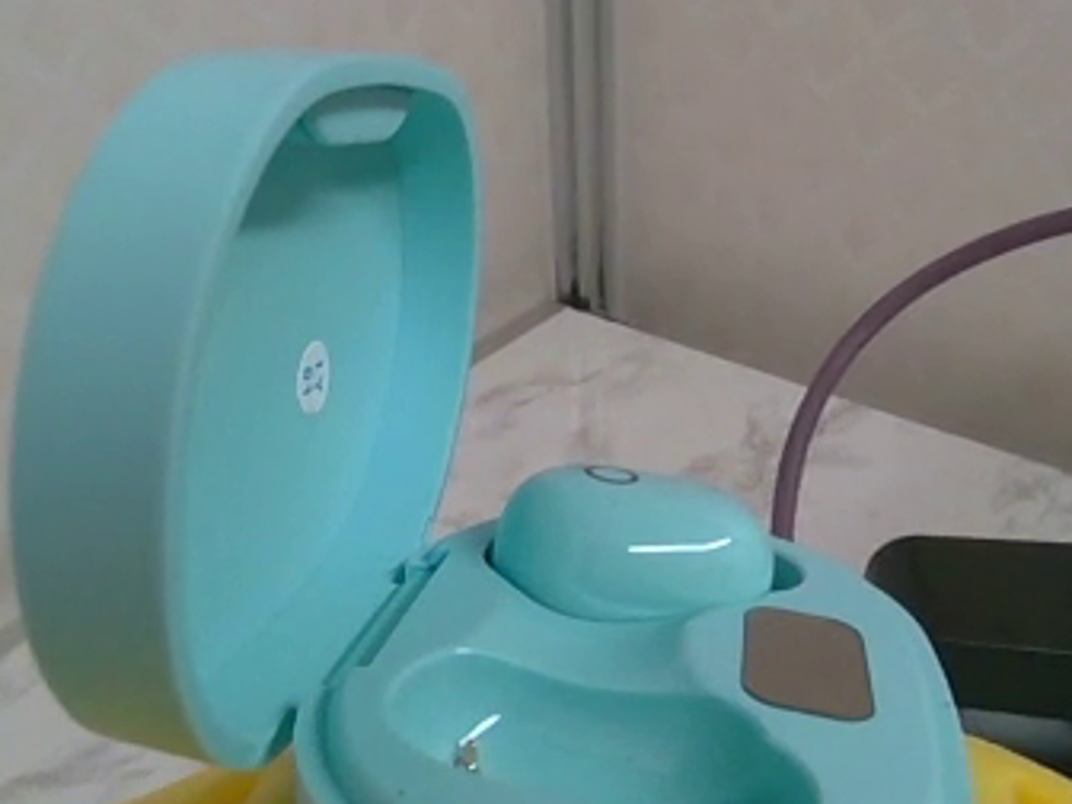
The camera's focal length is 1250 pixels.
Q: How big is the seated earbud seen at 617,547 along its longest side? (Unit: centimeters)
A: 2.2 cm
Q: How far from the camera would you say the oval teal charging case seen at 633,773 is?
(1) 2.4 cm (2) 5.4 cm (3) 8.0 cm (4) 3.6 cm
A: (3)
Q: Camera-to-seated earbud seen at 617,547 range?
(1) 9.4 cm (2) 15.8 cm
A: (1)
